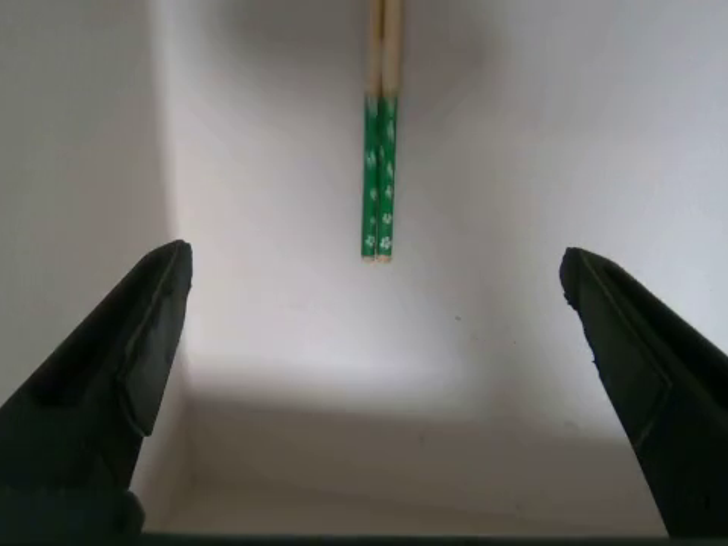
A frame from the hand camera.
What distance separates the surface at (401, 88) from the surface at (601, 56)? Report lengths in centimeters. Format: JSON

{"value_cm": 8}

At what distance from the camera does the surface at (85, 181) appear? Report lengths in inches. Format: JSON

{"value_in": 7}

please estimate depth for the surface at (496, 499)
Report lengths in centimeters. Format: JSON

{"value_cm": 28}

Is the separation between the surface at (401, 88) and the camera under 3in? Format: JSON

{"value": false}

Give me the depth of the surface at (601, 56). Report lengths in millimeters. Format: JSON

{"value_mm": 209}

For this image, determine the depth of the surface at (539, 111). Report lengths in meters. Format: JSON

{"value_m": 0.22}

